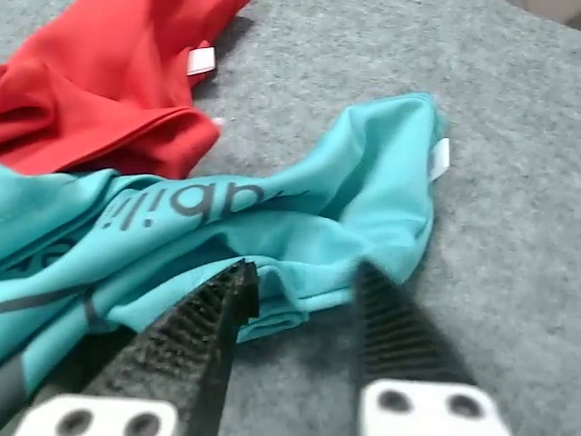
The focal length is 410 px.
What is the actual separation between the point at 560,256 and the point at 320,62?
0.15 metres

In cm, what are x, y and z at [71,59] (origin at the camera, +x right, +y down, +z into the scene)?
(-8.8, -6.2, 17.0)

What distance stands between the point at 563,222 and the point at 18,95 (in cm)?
20.9

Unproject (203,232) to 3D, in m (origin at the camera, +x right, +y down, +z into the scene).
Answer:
(-0.026, 0.007, 0.134)

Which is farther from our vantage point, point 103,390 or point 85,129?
point 85,129

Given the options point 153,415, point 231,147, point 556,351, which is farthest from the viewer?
point 231,147

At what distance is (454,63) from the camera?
0.687 feet

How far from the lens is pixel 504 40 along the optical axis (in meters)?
0.21

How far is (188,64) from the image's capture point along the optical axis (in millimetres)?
209

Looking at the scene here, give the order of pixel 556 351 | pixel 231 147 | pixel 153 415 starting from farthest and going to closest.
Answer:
pixel 231 147 > pixel 556 351 > pixel 153 415

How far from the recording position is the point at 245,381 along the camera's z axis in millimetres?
145

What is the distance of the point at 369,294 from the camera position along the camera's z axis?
11.1cm

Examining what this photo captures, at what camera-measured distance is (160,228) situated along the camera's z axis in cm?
12.7

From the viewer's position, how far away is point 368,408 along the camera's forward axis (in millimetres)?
77

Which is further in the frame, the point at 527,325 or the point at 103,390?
the point at 527,325

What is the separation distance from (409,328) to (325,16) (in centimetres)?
20.2

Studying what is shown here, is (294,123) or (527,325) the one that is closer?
(527,325)

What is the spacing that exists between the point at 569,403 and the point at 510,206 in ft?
0.24

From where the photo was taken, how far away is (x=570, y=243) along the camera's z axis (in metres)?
0.15

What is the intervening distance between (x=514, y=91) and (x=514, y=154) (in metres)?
0.04

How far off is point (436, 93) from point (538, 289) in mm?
102

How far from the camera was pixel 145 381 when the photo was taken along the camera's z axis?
8.4 cm

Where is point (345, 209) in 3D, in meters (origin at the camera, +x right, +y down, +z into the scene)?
(0.023, -0.001, 0.154)
